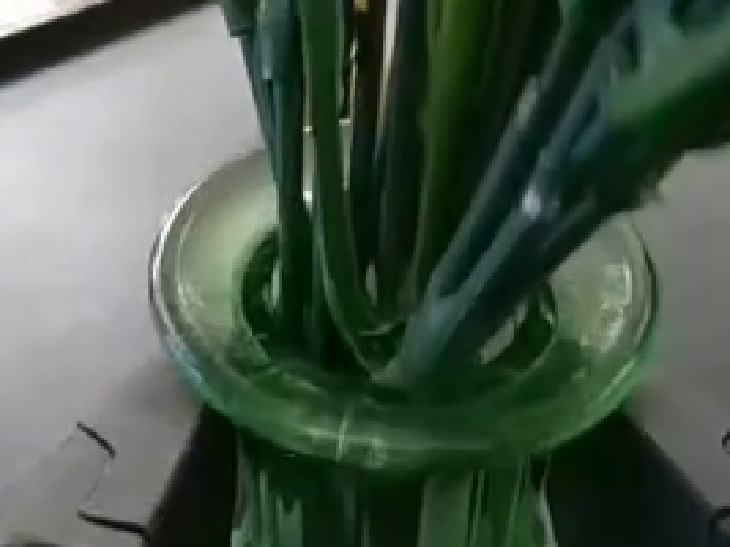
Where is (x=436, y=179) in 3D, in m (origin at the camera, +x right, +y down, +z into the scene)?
(0.006, -0.008, 0.075)

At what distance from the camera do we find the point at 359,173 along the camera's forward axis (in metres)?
0.081

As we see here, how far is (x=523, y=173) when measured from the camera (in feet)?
0.224

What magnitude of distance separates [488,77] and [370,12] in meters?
0.012

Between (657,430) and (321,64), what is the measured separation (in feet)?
0.138

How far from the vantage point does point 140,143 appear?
14.35 inches

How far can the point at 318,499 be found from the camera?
8.8cm

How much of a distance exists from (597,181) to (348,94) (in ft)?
0.082

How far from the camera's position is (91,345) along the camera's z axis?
0.268 meters

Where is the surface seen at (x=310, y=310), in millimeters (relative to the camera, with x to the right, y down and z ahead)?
(-6, 4, 89)

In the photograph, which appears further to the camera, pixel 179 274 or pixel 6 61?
pixel 6 61

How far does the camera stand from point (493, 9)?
0.065 meters

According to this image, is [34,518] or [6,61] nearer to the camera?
[34,518]

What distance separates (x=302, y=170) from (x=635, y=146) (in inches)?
1.34

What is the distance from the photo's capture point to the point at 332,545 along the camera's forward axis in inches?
3.63

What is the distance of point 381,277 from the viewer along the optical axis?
0.085 metres

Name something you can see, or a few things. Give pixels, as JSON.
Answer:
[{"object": "green glass vase", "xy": [395, 449]}]

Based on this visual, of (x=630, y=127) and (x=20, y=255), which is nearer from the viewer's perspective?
(x=630, y=127)
